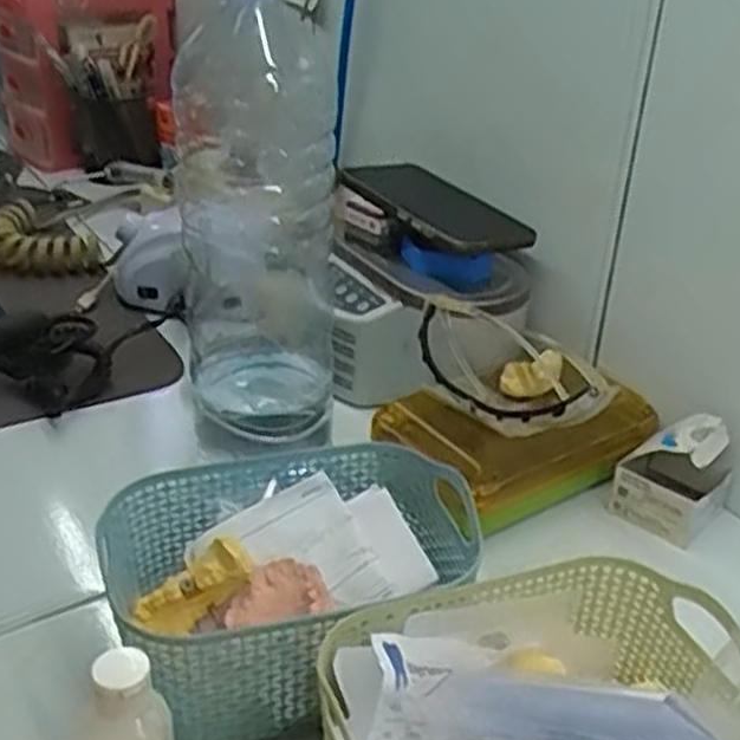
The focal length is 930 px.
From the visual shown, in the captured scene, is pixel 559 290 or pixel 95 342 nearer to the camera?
pixel 559 290

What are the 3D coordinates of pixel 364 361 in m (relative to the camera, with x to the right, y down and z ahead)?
(-0.004, -0.006, 0.665)

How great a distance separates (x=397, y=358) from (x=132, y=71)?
60.1 cm

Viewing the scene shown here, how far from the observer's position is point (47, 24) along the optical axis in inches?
46.31

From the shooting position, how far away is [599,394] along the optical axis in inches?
20.59

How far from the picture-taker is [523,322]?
2.220ft

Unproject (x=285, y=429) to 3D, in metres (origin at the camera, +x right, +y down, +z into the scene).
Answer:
(-0.052, 0.037, 0.570)

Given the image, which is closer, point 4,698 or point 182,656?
point 182,656

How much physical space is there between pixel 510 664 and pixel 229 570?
137 millimetres

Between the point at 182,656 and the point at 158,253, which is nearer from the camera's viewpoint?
the point at 182,656

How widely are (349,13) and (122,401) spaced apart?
385mm

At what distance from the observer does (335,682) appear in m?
0.38

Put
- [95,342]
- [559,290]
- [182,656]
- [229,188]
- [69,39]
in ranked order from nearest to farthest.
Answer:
[182,656] < [229,188] < [559,290] < [95,342] < [69,39]

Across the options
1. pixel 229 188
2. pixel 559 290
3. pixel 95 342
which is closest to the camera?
pixel 229 188

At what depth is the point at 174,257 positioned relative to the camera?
30.23 inches

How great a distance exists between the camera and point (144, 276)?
0.78 meters

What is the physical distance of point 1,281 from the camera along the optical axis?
0.87 m

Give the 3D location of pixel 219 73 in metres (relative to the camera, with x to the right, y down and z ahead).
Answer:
(-0.079, -0.155, 0.490)

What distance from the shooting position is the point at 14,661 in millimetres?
471

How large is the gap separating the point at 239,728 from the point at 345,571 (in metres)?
0.09

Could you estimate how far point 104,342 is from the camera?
723 millimetres

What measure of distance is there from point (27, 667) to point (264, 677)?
5.83 inches

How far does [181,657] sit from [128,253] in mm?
496
